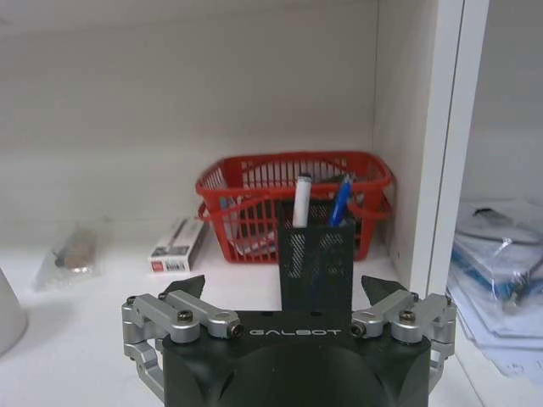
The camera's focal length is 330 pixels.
point-to-point distance the blue pen at <339, 200>–the red plastic basket at <254, 191> (inches): 4.0
estimated 3D distance, the surface at <110, 29> to the surface at <509, 13> (inches): 22.5
depth order the blue pen at <339, 200> vs the surface at <509, 13> - farther: surface at <509, 13>
